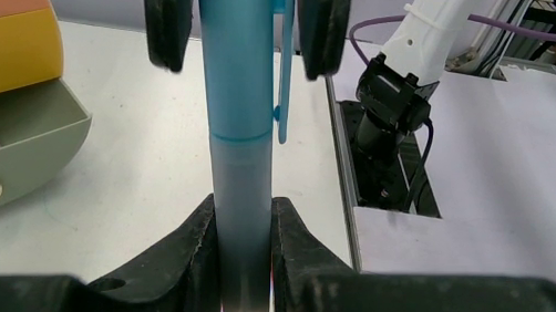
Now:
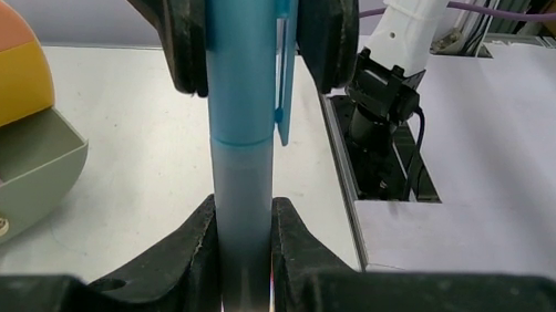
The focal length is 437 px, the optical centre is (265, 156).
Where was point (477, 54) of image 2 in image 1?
[492, 76]
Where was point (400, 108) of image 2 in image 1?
[410, 118]
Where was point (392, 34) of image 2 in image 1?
[410, 41]
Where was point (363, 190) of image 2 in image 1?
[364, 197]
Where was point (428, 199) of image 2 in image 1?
[428, 214]
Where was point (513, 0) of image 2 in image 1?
[532, 27]
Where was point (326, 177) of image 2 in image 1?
[327, 180]
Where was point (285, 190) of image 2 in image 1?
[285, 190]
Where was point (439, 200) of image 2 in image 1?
[439, 216]
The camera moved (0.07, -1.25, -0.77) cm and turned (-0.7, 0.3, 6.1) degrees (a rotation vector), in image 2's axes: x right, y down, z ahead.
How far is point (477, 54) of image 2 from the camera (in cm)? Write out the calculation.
Same point in image 1: (492, 76)
Lens distortion: small
With the camera's turn undone = (492, 76) rotated by (0.7, -0.3, -6.1) degrees = (480, 47)
Disparity in y = 47 - 54 = -7 px, too small to triangulate
Depth ≈ 84.3 cm
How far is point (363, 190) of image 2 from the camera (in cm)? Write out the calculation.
Same point in image 1: (364, 197)
Lens distortion: small
With the camera's turn undone = (364, 197) rotated by (0.7, -0.3, -6.1) degrees = (365, 181)
Disparity in y = 181 - 190 = -9 px, too small to triangulate
Depth ≈ 56.1 cm
